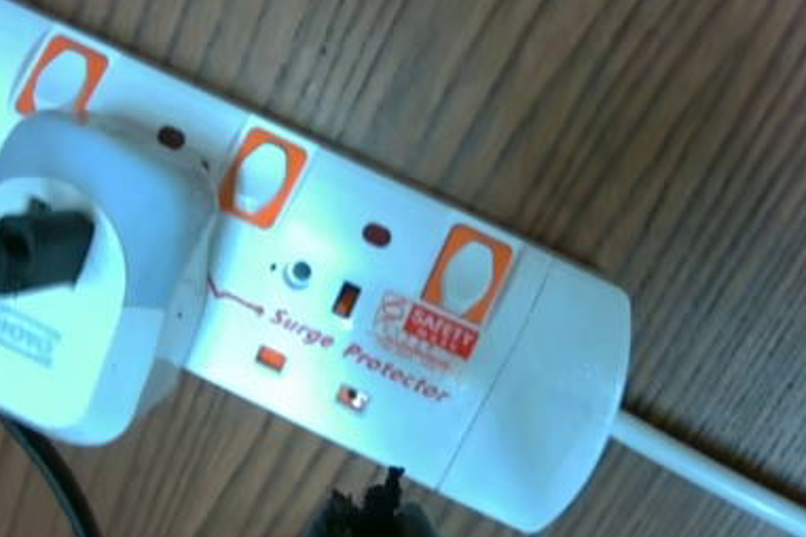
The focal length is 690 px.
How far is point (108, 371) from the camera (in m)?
0.141
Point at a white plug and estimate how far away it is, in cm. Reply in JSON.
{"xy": [66, 352], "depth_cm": 14.0}
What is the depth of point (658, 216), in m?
0.176
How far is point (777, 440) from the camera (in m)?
0.184
